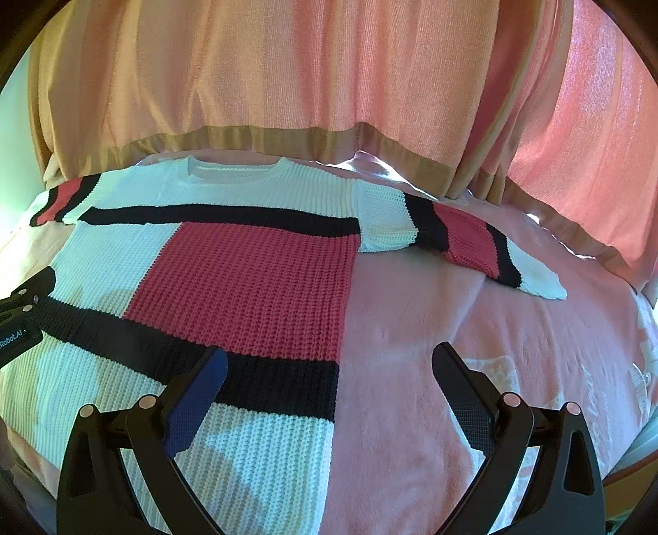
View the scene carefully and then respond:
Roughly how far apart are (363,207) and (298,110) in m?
0.24

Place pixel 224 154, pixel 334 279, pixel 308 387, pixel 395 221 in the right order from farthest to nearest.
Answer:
pixel 224 154 > pixel 395 221 > pixel 334 279 > pixel 308 387

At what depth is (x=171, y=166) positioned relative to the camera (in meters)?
0.40

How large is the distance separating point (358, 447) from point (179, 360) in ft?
0.51

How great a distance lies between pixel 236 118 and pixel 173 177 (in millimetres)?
165

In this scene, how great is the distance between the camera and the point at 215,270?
243 millimetres

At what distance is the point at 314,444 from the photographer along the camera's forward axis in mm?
138

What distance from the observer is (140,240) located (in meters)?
0.26

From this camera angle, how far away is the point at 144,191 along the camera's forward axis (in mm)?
341

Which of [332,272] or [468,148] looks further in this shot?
[468,148]

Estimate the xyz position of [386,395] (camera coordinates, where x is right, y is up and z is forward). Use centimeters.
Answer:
(4.8, -10.0, 18.9)

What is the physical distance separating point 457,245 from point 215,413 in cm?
33.4

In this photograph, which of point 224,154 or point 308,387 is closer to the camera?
point 308,387

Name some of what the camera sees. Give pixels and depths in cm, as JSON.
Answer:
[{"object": "pink bed cover", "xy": [494, 329], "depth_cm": 24.9}]

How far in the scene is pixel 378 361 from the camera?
0.21 m

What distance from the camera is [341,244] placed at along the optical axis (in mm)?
284

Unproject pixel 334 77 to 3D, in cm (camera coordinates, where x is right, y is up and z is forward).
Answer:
(1.0, 34.8, 34.2)

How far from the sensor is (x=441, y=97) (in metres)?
0.31
